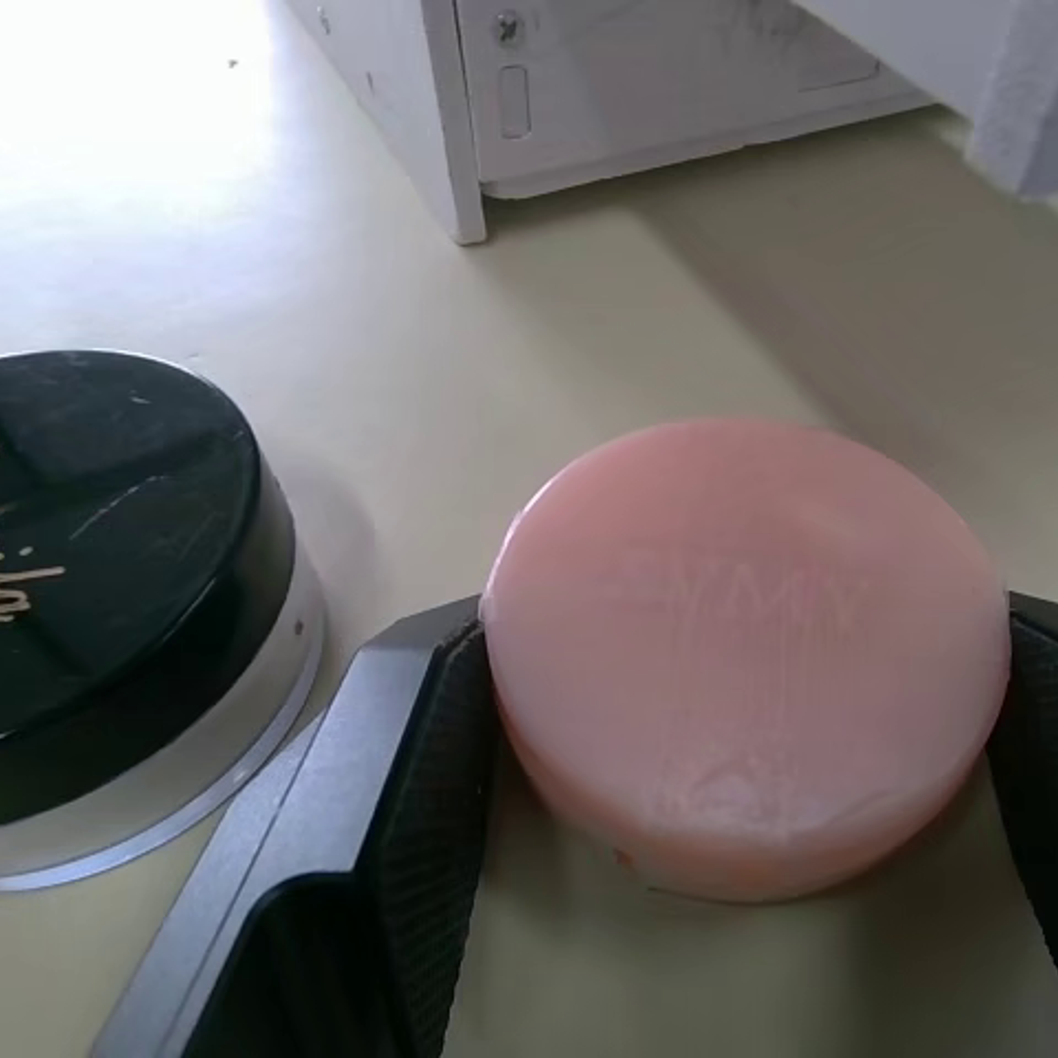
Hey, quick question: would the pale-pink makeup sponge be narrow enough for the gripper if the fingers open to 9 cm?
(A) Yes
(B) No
A

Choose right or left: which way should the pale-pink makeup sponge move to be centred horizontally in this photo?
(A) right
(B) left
B

